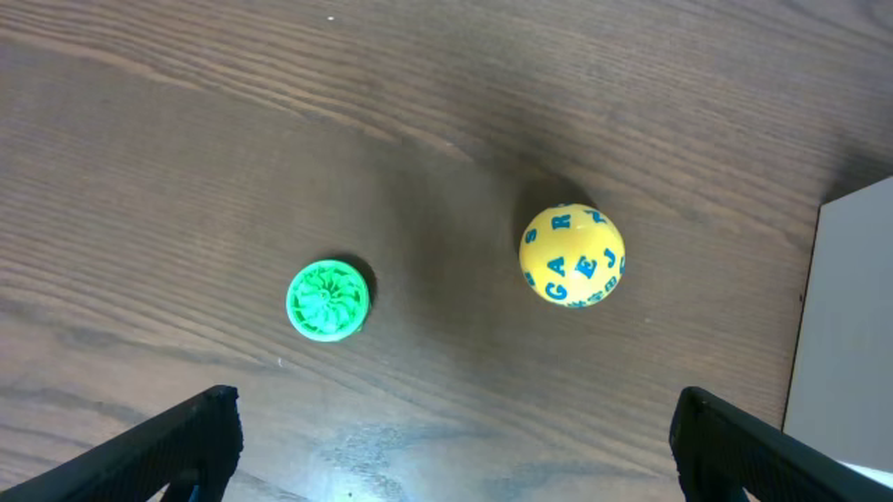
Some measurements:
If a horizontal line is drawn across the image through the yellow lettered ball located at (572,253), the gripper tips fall below it.
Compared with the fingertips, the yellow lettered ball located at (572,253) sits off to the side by 3 inches to the right.
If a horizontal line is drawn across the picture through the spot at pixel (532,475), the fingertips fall above it.
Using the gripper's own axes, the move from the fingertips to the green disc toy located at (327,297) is 3 inches to the left, 3 inches down and 7 inches forward.
